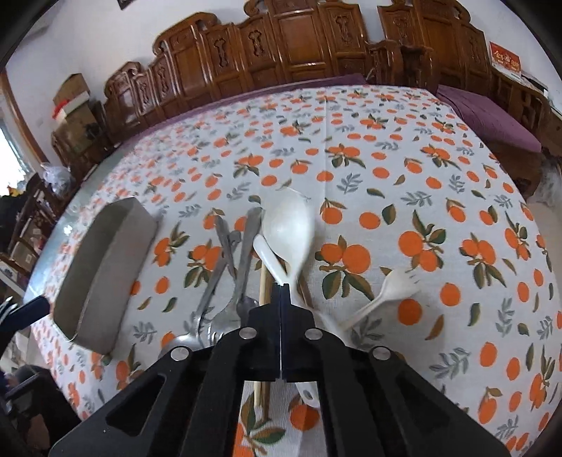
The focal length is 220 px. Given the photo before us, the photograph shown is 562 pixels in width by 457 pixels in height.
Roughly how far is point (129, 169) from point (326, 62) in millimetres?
1049

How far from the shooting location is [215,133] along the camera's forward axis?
1.394 feet

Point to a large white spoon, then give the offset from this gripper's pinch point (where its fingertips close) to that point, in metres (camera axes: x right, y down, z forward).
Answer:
(289, 229), offset (0.007, -0.043, 0.053)

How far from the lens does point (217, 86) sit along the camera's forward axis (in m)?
1.043

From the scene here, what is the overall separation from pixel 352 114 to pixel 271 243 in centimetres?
31.4

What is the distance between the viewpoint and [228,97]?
1076 millimetres

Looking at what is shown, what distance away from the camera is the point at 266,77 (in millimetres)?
965

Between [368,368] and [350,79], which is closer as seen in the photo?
[368,368]

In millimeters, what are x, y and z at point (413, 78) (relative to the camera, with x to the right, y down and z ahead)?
(498, -592, 523)

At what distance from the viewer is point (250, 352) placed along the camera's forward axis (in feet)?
0.243

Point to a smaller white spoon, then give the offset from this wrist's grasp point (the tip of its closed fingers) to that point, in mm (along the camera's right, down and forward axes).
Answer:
[263, 251], offset (-15, -24, 60)

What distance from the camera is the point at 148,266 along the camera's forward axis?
0.232 meters

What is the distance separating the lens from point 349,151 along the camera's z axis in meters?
0.268

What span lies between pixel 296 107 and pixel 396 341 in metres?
0.462

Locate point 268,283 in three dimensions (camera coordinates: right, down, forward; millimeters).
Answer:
(-9, 39, 180)

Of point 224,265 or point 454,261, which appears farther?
point 224,265

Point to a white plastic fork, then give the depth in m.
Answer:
(382, 295), 0.145 m

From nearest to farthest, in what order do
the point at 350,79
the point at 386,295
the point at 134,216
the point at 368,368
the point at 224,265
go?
the point at 368,368
the point at 386,295
the point at 224,265
the point at 134,216
the point at 350,79

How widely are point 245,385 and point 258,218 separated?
0.161 metres

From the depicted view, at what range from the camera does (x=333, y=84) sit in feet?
2.596
